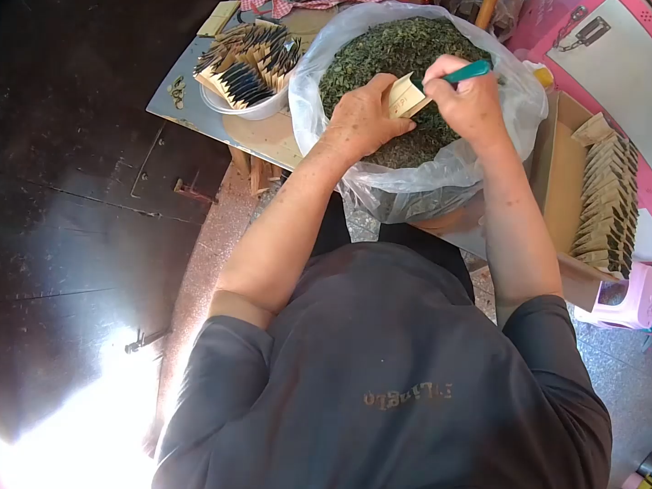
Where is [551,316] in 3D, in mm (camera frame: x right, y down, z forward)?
(229, 80, 212)

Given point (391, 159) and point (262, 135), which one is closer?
point (391, 159)

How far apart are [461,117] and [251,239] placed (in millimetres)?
237

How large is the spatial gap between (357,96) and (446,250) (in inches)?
13.56

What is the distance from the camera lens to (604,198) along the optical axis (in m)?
0.340

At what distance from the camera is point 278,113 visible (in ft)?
1.410

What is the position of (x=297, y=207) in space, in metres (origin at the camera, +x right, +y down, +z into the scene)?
(-0.029, -0.037, 0.280)

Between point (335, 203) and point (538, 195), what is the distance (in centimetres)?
38.0

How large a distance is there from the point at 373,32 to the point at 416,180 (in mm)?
249

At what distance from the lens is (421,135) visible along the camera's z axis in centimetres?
37.1

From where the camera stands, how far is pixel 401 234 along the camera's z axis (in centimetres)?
53.9

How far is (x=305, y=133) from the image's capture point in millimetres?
342

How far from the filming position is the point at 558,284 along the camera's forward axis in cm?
23.0

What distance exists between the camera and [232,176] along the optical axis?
98.4 centimetres

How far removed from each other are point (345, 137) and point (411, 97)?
3.88 inches

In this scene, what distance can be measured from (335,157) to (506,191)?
0.181 metres

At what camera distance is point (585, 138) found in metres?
0.375

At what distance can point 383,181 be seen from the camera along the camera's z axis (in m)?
0.315

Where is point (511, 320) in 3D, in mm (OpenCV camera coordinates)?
(201, 88, 251)
